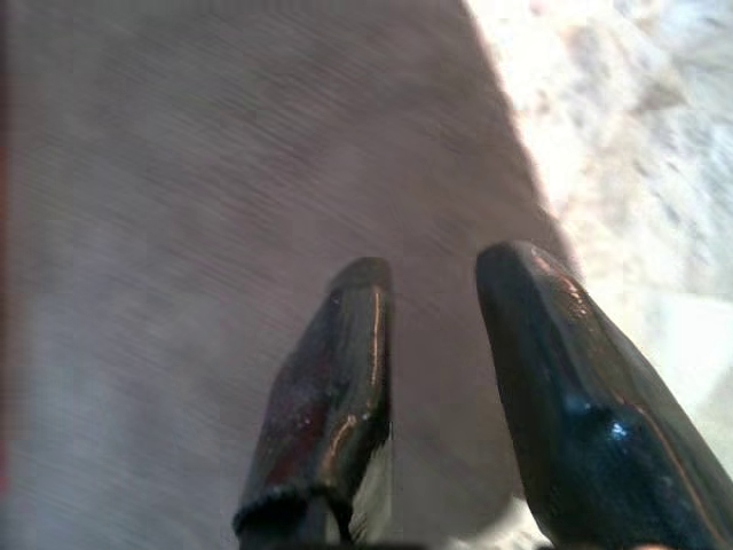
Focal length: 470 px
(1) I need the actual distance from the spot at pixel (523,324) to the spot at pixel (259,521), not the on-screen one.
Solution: 4.5cm
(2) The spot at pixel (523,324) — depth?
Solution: 6.9cm
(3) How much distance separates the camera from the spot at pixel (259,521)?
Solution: 5.7cm
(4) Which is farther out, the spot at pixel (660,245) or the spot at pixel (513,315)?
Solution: the spot at pixel (660,245)
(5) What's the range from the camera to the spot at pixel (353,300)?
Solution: 7.3cm
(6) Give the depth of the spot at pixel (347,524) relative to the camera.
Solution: 5.8cm
